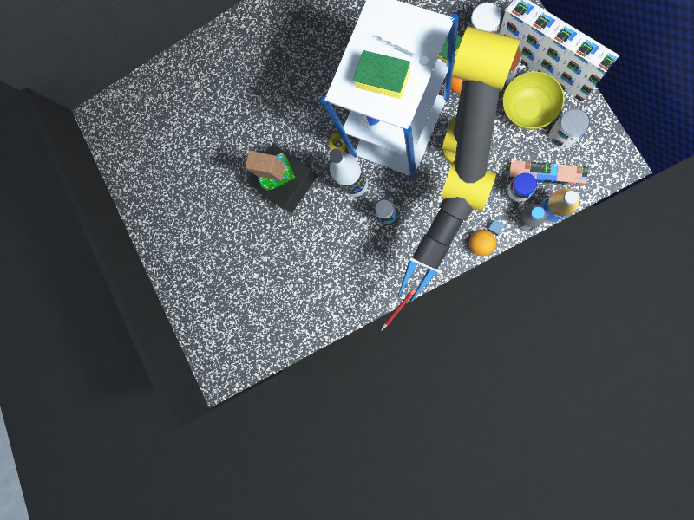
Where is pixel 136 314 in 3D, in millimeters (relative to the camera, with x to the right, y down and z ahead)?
(-589, 152, 1330)

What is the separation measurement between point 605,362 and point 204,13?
6.383ft

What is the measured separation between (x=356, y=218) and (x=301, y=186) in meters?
0.18

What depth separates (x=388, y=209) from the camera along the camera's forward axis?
124.1 centimetres

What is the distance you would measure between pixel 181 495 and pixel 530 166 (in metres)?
2.03

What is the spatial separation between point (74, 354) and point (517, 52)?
2.31 metres

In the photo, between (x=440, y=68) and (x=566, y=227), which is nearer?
(x=440, y=68)

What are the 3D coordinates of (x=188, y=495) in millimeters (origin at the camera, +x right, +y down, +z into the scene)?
(-723, 1075, 2168)

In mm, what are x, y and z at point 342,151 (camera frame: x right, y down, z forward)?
(-14, -321, 1400)

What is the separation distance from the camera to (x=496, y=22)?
124.2 centimetres

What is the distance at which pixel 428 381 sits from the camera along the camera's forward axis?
6.636 ft

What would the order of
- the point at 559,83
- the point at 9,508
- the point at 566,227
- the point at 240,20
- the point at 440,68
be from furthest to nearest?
the point at 9,508, the point at 566,227, the point at 240,20, the point at 559,83, the point at 440,68

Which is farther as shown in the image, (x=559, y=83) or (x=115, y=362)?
(x=115, y=362)

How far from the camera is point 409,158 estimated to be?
1.15 metres

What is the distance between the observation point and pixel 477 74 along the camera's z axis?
857mm

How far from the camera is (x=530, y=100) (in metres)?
1.32

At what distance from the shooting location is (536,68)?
131.2 cm

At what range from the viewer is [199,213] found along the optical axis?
1.48m

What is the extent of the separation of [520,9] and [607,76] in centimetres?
41.6

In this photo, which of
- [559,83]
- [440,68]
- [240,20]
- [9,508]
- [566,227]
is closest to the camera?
[440,68]

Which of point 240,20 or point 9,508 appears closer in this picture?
point 240,20

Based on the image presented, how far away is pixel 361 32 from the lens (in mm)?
998

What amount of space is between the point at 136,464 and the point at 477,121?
2.17 meters
